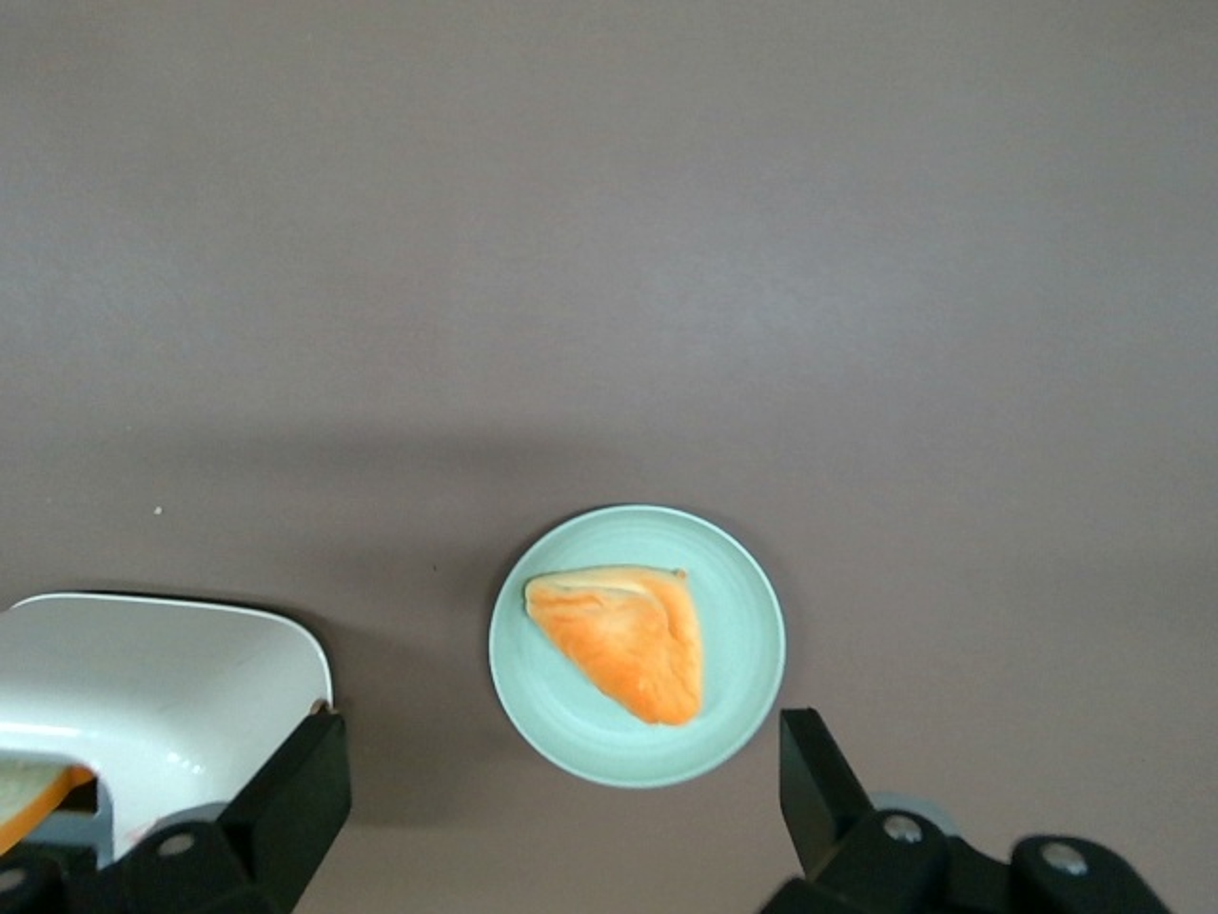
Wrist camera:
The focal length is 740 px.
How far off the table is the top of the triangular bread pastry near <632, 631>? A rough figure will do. 5cm
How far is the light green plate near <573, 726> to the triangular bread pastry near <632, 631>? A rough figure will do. 10cm
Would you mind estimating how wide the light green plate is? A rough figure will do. 20cm
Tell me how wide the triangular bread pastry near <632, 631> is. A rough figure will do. 10cm
